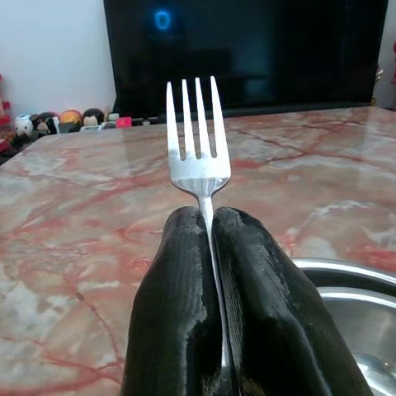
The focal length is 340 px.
The distance of the steel fork at [199, 170] from the surface at [71, 380] is about 17.5 cm.
The distance from the camera to the steel fork at [199, 170] comes out to 12.3 cm.
The camera sees the surface at [71, 380] at a depth of 20.9 cm.
The camera is separated from the surface at [138, 168] by 56.4 cm.
The actual distance between the surface at [197, 169] and the surface at [138, 168] is close to 45.4 cm.
